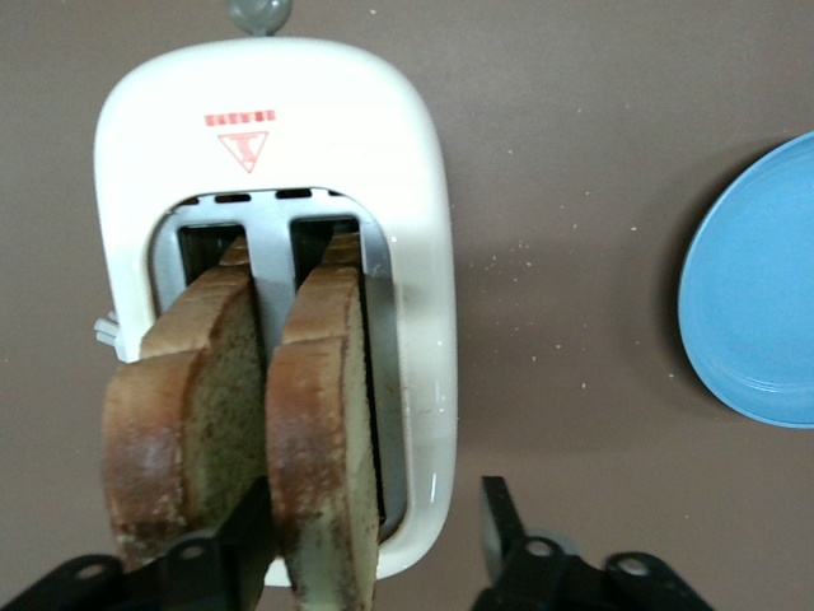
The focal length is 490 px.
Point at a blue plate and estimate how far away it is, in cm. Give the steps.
Position in the image: (747, 276)
Endpoints: (746, 172), (746, 414)
Size in the image = 414 - 172 = 242 px
Real size ≈ 16.4 cm
Depth = focal length × real size / size in the image = 490 × 16.4 / 242 = 33.2 cm
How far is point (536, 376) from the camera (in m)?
0.357
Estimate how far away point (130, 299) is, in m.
0.181
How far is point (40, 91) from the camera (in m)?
0.317
